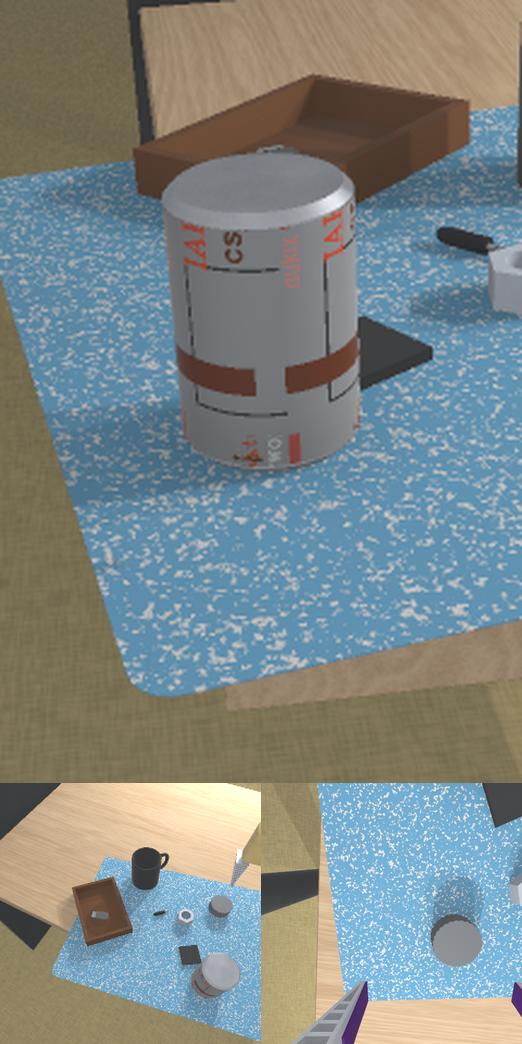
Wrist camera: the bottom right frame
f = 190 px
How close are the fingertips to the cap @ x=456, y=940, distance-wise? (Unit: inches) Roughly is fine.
4 inches

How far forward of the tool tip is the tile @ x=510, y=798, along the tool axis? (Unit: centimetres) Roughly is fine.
12 centimetres

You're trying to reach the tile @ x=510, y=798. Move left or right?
right

